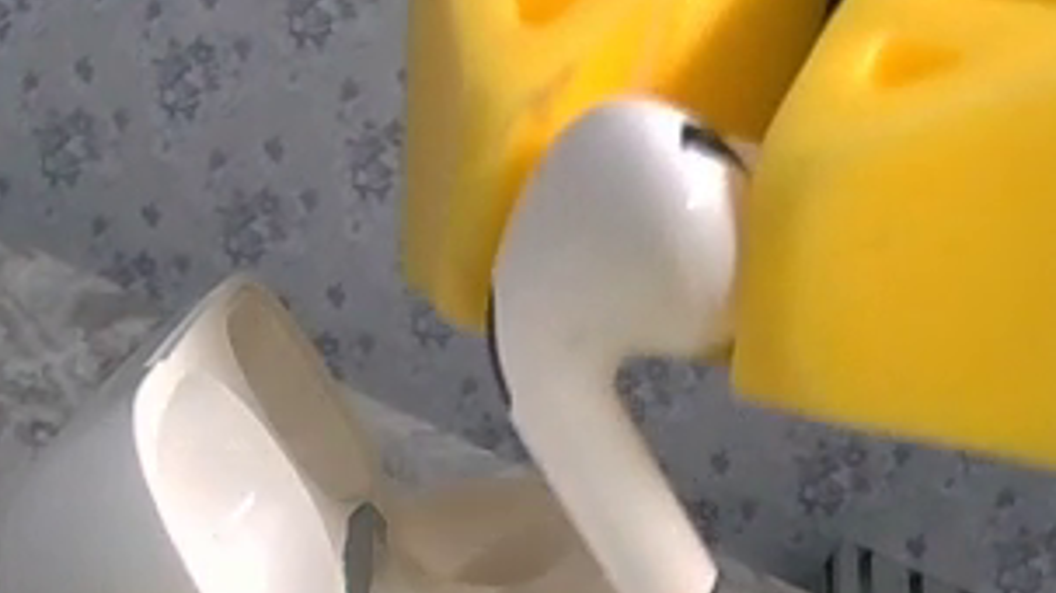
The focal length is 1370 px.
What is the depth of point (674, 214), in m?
0.071
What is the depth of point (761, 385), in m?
0.077
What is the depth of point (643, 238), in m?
0.072
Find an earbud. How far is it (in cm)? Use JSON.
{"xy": [618, 252], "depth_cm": 7.3}
